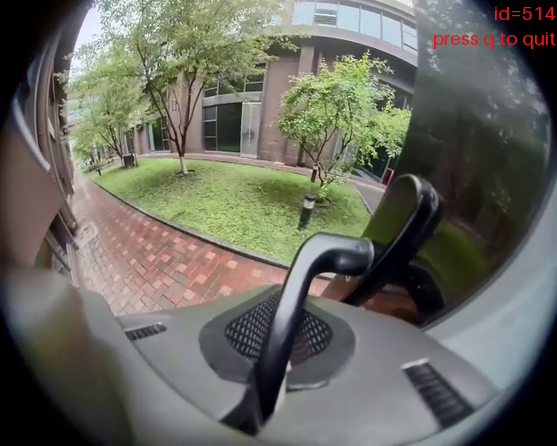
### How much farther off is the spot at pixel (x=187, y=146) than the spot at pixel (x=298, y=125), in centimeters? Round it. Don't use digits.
Four hundred fifty centimetres.

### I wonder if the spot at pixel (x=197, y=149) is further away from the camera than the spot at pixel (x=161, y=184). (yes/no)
Yes.

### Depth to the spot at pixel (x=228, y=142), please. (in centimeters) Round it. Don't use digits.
Five hundred eighty-five centimetres.

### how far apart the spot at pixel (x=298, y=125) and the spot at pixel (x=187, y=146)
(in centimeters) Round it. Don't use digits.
Seven hundred ninety centimetres.

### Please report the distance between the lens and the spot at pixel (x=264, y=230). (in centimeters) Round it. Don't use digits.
One hundred eighty centimetres.

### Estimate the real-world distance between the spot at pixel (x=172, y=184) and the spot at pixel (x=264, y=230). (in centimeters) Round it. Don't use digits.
Two hundred eighty-eight centimetres.

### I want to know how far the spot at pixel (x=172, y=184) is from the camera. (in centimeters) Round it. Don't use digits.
Two hundred seventy-two centimetres.

